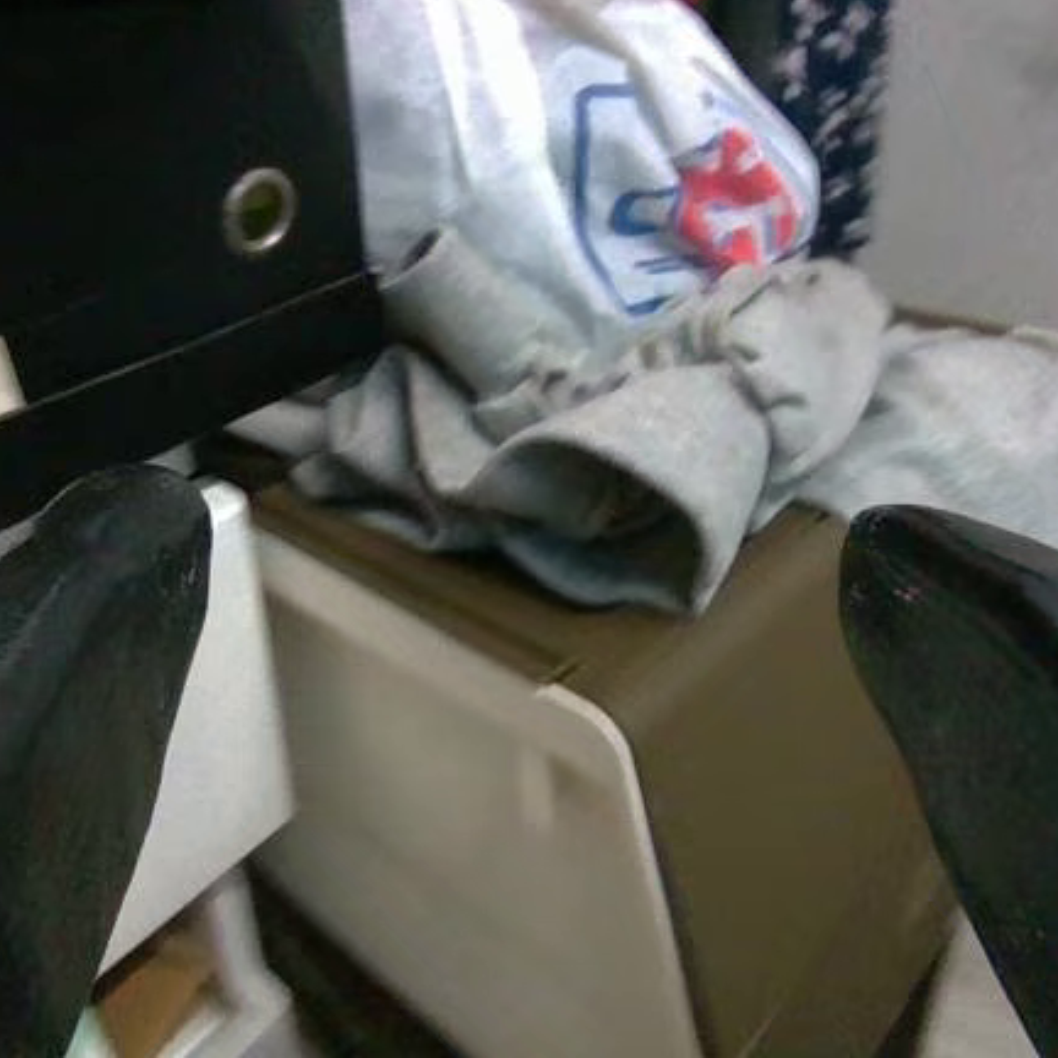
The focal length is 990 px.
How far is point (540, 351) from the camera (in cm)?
34.1
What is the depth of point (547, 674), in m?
0.284
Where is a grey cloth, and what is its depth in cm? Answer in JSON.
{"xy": [618, 459], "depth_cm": 27.2}
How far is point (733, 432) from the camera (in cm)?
29.2
